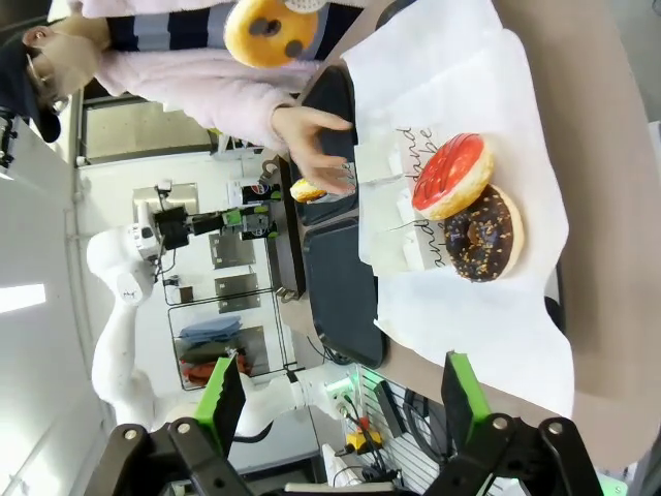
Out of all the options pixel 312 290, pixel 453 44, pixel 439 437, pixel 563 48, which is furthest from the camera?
pixel 312 290

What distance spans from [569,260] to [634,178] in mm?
96

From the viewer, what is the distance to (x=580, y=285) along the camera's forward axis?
27.3 centimetres

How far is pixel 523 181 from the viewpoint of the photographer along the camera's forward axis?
11.43 inches

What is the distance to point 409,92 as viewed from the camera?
1.356 ft

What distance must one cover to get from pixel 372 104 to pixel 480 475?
0.489 metres

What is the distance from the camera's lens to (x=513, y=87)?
27.6cm

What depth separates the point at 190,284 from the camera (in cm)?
314.9

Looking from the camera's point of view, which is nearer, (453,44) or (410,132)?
(453,44)

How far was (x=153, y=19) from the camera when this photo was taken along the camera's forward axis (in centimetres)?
54.8

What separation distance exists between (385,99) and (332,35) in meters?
0.273

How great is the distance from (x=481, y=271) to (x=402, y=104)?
0.775 ft

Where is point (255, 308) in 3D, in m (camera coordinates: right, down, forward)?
(-0.615, 0.432, 3.287)

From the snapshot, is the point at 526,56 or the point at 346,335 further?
the point at 346,335

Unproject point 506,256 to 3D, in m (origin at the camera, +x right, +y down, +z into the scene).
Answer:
(0.151, -0.002, 0.290)

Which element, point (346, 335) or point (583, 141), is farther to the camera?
point (346, 335)

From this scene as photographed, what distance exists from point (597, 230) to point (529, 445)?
242 millimetres

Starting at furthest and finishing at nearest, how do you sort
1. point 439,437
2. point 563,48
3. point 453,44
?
point 439,437
point 453,44
point 563,48

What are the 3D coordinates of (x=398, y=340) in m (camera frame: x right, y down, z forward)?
(0.105, 0.116, 0.525)

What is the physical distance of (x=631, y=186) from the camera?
213 mm

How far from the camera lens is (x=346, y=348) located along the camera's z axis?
702 mm

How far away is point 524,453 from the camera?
8.6cm

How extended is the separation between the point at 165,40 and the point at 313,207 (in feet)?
1.482
